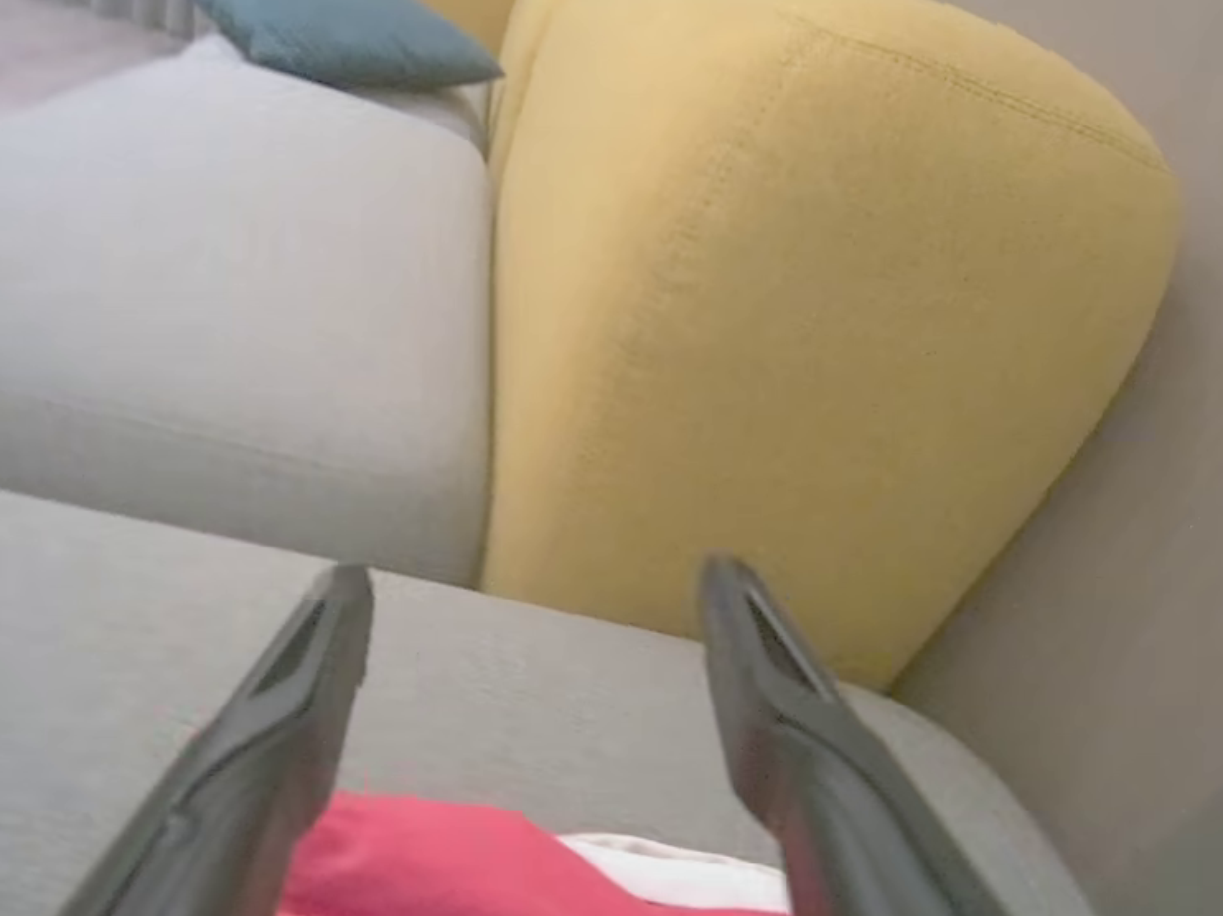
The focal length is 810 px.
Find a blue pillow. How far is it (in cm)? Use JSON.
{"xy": [343, 32], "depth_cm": 140.6}
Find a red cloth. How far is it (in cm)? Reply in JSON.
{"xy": [409, 913], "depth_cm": 18.6}
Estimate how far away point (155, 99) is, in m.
0.97
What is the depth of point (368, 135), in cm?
114.9
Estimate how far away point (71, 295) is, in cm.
55.1
